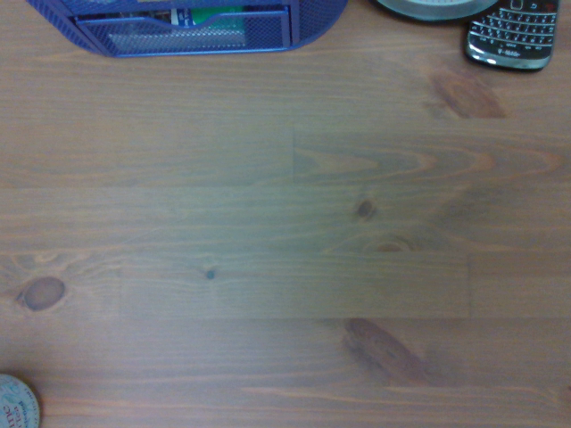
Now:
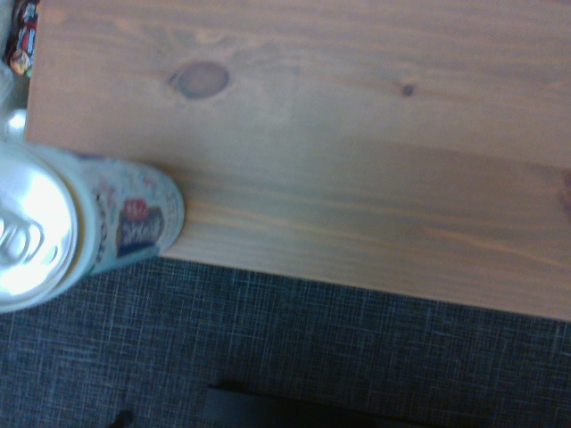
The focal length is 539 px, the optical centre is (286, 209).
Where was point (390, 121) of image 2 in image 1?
[200, 302]
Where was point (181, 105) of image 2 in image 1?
[28, 317]
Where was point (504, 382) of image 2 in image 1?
out of view
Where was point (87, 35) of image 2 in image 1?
out of view
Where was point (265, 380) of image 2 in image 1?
out of view
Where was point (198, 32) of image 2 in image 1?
[36, 256]
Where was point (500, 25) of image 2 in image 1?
[275, 212]
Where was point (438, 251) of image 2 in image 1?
[258, 407]
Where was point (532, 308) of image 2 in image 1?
out of view
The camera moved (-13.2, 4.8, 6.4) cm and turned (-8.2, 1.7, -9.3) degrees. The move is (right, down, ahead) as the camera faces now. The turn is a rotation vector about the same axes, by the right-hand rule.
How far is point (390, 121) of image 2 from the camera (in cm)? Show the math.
Same point in image 1: (200, 302)
Lens distortion: small
Without the rotation = (200, 302) rotated by (8.2, -1.7, 9.3) degrees = (177, 208)
Parallax in x = 177 - 390 = -213 px
Pixels from centre = 177 - 286 = -109 px
Depth = (focal length * move right - pixels from centre * move ahead) / parallax = (539 * (-13.2) - (-109) * 6.4) / (-213) = (-7114.8 - (-697.6)) / (-213) = -6417.2 / (-213) = 30.1 cm
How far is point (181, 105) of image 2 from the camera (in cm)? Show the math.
Same point in image 1: (28, 317)
Lens distortion: small
Without the rotation = (28, 317) rotated by (8.2, -1.7, 9.3) degrees = (4, 196)
Parallax in x = 4 - 181 = -177 px
Pixels from centre = 4 - 286 = -282 px
Depth = (focal length * move right - pixels from centre * move ahead) / parallax = (539 * (-13.2) - (-282) * 6.4) / (-177) = (-7114.8 - (-1804.8)) / (-177) = -5310 / (-177) = 30.0 cm
